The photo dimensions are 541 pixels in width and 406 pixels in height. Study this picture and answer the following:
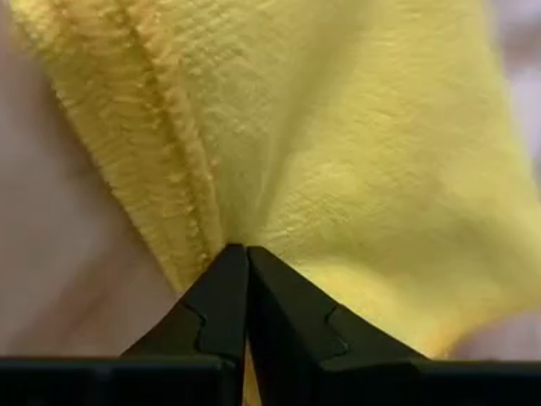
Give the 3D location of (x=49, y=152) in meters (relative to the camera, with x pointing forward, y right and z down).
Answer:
(0.098, -0.051, -0.012)

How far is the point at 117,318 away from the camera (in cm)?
10.9

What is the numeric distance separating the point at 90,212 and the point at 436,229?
11.4 centimetres

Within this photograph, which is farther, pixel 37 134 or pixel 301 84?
pixel 301 84

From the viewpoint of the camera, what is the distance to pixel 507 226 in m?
0.184

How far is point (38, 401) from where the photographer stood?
0.033m

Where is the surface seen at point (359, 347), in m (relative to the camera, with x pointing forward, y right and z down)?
(0.063, 0.011, 0.019)

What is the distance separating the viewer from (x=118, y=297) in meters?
0.109

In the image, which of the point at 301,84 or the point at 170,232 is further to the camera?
the point at 301,84

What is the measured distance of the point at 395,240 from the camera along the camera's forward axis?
151mm

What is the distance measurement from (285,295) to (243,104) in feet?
0.177

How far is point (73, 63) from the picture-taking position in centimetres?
9.2

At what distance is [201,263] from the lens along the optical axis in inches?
4.36

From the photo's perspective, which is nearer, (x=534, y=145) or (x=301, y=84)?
(x=301, y=84)

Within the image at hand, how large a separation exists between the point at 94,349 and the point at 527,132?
0.752 feet

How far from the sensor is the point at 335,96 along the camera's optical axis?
0.458 feet

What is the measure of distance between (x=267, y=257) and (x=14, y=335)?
0.058m

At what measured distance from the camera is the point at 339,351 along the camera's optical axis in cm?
6.2

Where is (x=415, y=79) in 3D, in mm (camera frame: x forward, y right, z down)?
(158, 48, -42)

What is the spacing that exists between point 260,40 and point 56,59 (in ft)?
0.166

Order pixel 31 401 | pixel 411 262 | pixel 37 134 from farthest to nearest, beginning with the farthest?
pixel 411 262
pixel 37 134
pixel 31 401

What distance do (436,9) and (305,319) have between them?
0.460 ft

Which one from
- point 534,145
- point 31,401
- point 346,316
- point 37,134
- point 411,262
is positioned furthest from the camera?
point 534,145
